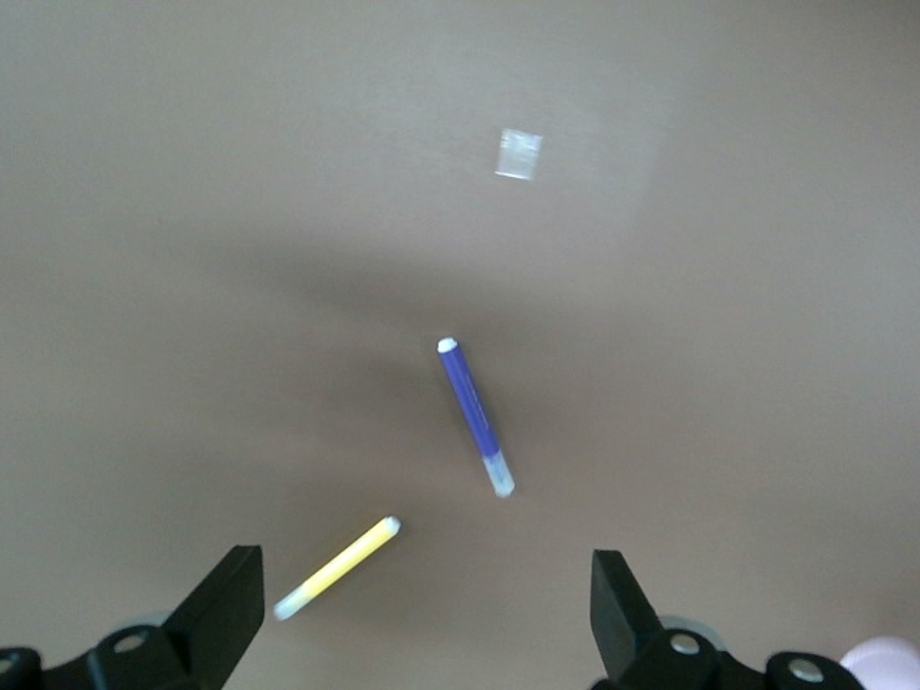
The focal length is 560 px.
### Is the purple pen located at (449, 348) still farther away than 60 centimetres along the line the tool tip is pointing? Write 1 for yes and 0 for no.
0

